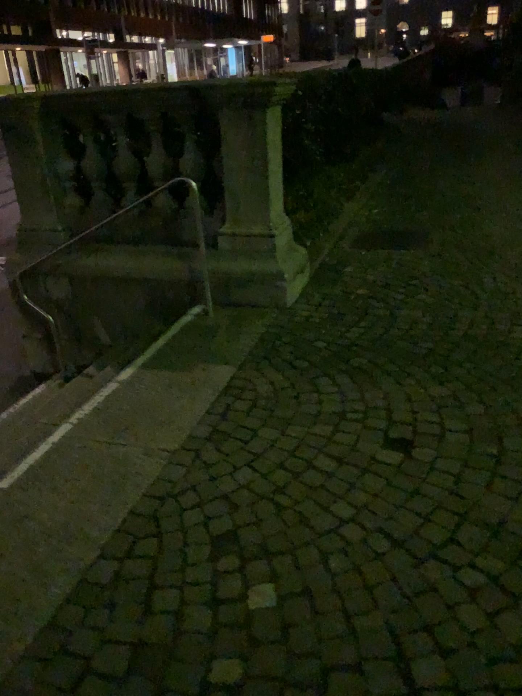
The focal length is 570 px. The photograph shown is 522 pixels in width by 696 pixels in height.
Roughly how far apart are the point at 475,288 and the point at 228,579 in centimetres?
291

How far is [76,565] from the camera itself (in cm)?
193

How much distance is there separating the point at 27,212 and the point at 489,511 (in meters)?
3.89

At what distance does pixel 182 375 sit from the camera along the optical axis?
3.14m

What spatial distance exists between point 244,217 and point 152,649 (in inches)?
113

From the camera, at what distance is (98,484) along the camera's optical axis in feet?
7.60

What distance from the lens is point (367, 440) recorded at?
248 cm

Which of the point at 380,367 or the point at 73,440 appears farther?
the point at 380,367

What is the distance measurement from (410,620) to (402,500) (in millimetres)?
523

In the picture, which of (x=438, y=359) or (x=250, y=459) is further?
(x=438, y=359)

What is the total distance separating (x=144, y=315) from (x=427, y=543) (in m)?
2.93

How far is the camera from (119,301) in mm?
4367

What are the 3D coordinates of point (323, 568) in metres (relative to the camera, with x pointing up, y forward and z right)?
(-0.73, 1.85, 0.21)

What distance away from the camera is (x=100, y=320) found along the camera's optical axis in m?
4.47

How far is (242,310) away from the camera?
3951mm

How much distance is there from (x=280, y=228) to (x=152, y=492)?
223cm

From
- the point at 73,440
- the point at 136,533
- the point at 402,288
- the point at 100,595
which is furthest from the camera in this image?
the point at 402,288

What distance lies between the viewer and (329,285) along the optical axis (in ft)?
14.1

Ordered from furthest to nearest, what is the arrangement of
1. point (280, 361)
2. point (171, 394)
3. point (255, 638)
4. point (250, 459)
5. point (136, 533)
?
point (280, 361) > point (171, 394) > point (250, 459) > point (136, 533) > point (255, 638)

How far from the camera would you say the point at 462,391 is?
2764 millimetres

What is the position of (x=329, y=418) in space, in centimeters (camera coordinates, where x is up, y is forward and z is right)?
(-36, 266, 32)

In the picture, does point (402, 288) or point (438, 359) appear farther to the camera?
point (402, 288)

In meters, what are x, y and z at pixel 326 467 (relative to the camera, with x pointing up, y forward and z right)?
(-0.52, 2.33, 0.27)
